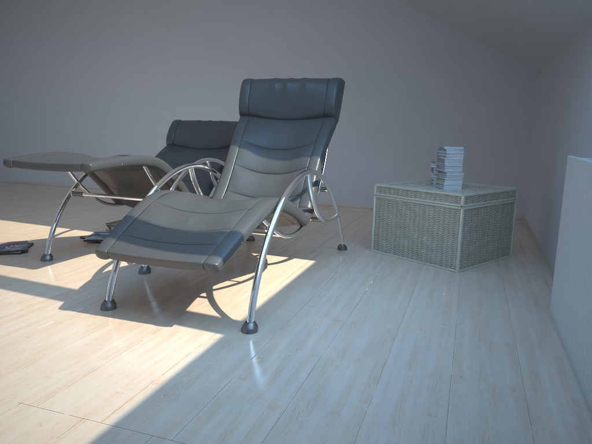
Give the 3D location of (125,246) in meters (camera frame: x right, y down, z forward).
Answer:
(-0.76, 0.11, 2.30)

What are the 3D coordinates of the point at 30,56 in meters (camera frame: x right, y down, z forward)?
(-3.71, -2.32, 7.18)

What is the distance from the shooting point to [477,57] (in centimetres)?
533

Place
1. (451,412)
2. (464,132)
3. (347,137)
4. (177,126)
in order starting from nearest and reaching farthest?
1. (451,412)
2. (177,126)
3. (464,132)
4. (347,137)

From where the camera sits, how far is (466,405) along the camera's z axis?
1.71 m

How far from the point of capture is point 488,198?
348 cm

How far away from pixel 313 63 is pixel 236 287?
12.2ft

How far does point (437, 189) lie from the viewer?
3552 mm

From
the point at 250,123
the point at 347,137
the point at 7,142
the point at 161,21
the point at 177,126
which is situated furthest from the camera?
the point at 7,142

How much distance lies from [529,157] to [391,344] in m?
3.91

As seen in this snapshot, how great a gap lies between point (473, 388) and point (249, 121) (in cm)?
245

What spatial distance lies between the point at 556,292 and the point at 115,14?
6.27m

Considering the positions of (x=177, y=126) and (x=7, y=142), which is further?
(x=7, y=142)

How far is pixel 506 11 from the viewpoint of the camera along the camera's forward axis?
3.55 m

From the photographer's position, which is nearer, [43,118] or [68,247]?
[68,247]

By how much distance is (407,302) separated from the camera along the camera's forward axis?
8.98 ft

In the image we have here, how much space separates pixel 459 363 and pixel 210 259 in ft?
3.55

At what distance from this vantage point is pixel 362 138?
585cm

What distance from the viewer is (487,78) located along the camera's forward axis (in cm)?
533

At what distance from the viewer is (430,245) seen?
347cm

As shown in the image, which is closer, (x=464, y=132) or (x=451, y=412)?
(x=451, y=412)

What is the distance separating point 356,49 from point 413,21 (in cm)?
67

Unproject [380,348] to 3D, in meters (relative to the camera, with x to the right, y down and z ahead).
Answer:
(0.35, 0.53, 2.15)
